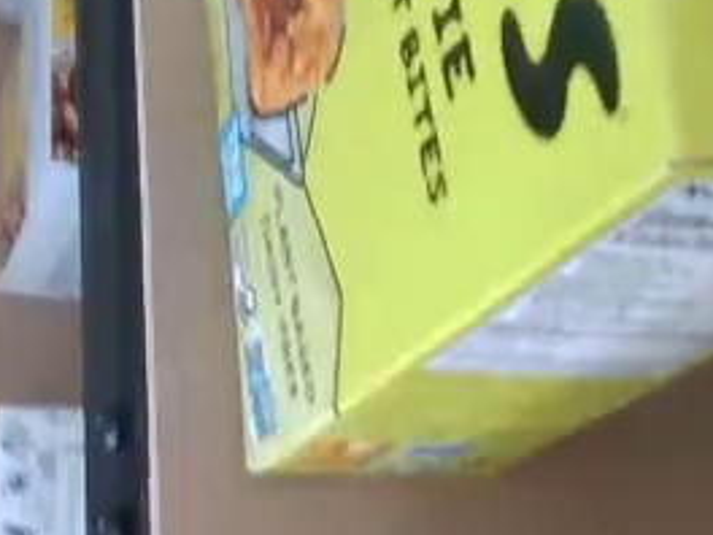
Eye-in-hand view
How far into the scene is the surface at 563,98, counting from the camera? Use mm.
191 millimeters
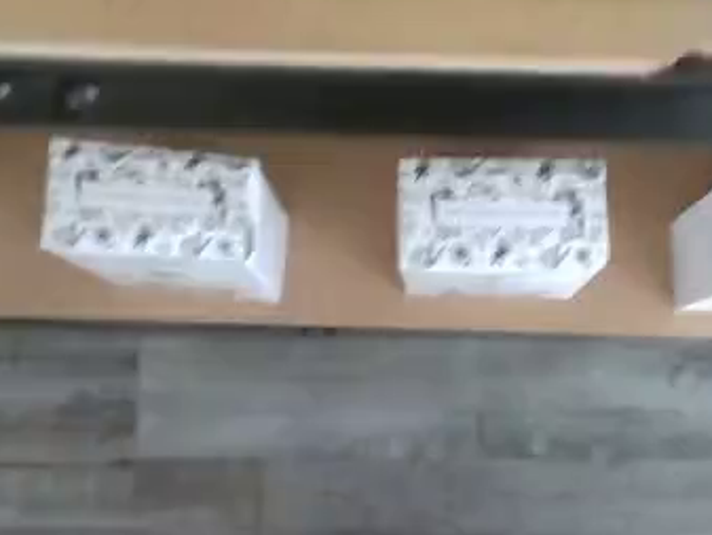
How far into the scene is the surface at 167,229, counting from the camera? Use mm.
757 millimeters
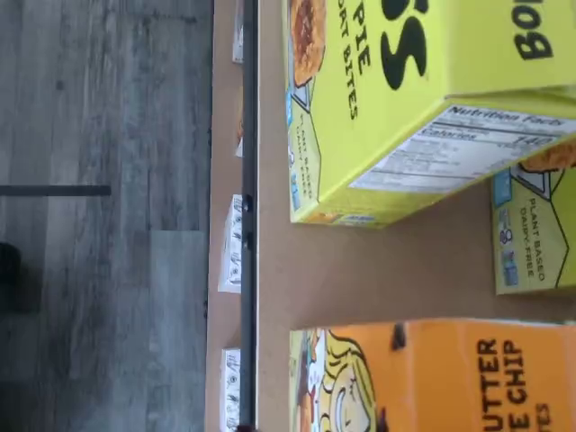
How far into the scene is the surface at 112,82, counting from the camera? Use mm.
1013 millimeters
